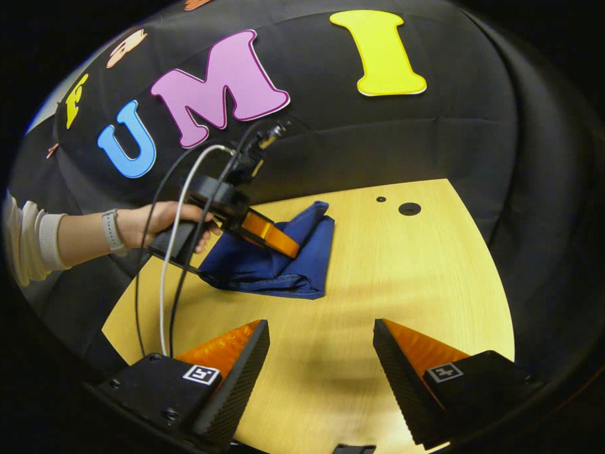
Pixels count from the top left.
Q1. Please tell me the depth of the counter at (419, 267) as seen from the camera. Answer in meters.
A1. Approximately 0.330 meters

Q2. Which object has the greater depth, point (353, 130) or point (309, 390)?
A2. Point (353, 130)

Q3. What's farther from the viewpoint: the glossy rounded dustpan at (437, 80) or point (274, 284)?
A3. Not in this picture

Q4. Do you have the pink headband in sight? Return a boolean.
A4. False

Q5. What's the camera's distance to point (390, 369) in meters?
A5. Approximately 0.089 meters

